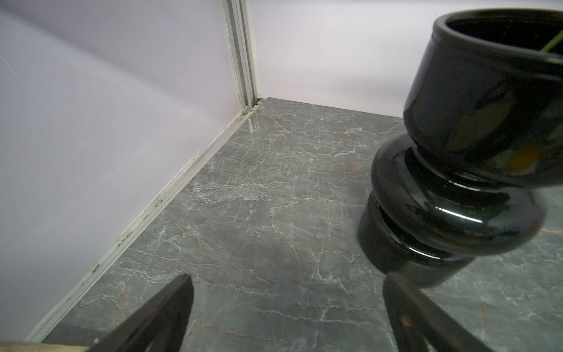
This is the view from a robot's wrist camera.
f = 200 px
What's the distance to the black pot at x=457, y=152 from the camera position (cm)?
Estimated at 10.4 cm.

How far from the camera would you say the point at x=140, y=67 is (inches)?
That's 10.3 in.

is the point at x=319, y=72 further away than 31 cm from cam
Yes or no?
yes

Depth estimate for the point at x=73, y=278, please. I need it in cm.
The depth is 23.3 cm.

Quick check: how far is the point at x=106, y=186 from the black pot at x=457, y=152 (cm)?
About 35.1 cm.

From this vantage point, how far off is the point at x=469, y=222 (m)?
Looks like 0.123 m.

